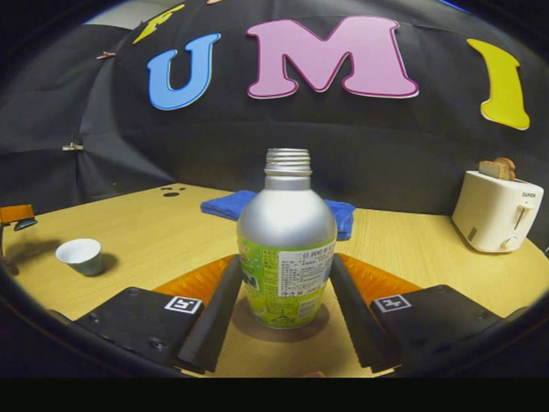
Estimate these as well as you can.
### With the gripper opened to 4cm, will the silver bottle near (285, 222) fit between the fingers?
no

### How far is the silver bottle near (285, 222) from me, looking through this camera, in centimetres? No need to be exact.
10cm

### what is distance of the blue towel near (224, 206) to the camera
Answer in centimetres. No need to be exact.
37cm

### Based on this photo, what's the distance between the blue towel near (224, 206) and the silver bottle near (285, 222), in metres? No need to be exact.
0.29m

